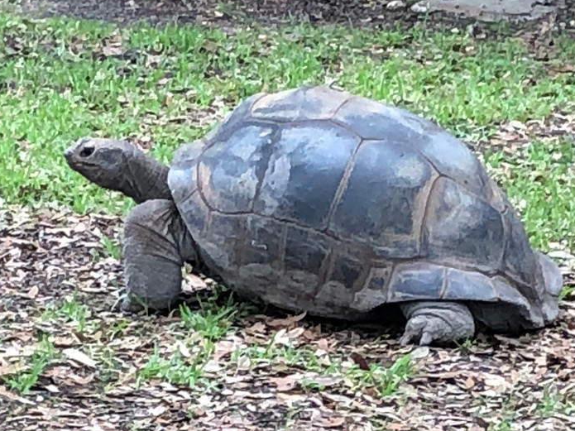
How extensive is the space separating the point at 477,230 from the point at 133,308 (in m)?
1.40

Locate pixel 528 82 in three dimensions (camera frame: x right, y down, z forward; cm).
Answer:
(161, -89, 886)

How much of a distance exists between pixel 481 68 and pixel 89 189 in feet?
11.3

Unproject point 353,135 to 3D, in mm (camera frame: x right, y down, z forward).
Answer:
(252, -305, 5053)

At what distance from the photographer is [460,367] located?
15.6 ft

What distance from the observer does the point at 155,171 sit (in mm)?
5596

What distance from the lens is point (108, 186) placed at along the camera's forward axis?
18.5ft

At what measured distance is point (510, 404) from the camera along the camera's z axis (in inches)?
175

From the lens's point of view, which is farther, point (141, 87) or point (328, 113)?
point (141, 87)

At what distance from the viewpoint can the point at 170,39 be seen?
9.57m

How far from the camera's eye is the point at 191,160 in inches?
210

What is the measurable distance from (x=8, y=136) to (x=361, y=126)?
10.2 feet

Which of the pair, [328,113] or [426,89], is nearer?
[328,113]

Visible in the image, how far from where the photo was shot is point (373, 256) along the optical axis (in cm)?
494

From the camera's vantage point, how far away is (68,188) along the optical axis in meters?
6.80

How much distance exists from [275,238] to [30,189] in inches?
86.5

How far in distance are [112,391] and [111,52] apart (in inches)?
203

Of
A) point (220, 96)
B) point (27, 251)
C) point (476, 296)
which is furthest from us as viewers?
point (220, 96)

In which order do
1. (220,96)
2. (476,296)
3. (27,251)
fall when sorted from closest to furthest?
(476,296)
(27,251)
(220,96)

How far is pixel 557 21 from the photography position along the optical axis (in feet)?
35.0

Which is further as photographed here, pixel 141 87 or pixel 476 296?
pixel 141 87

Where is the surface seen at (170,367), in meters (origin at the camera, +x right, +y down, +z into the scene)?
(-0.41, 0.53, 4.67)

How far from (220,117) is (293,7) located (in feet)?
10.5
